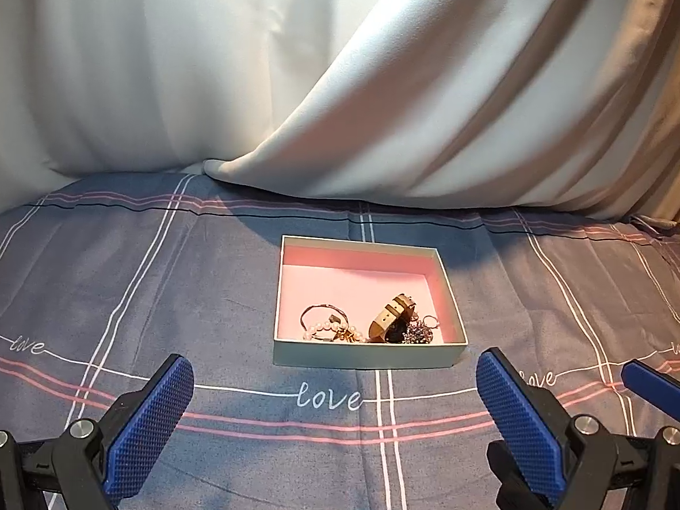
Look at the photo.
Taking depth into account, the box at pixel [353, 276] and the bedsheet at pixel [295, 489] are 27.4 cm apart.
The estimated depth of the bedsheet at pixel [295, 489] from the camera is 24.5 cm.
